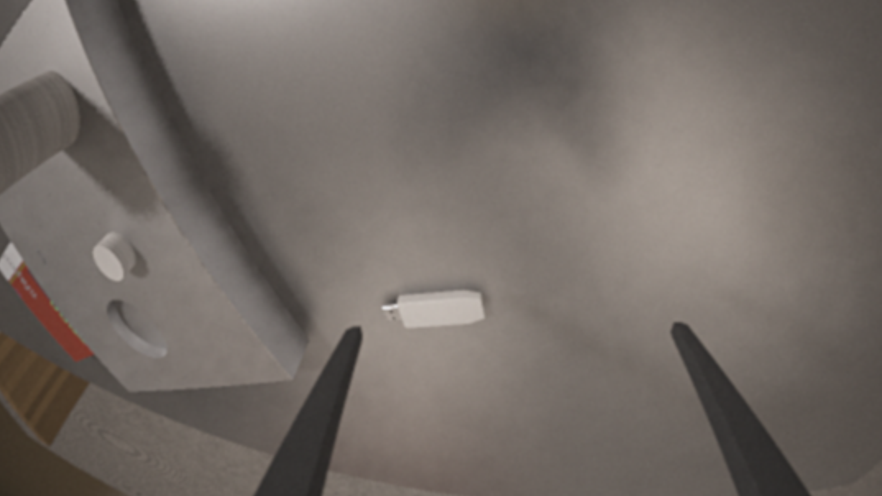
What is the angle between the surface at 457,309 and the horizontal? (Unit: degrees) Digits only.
0
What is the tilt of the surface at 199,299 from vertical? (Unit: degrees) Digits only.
90
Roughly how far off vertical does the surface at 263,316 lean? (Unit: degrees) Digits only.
0
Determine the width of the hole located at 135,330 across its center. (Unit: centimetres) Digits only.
4
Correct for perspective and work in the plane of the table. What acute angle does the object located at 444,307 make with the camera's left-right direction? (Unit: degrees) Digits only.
12
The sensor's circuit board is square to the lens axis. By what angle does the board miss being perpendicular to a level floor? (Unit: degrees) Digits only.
54
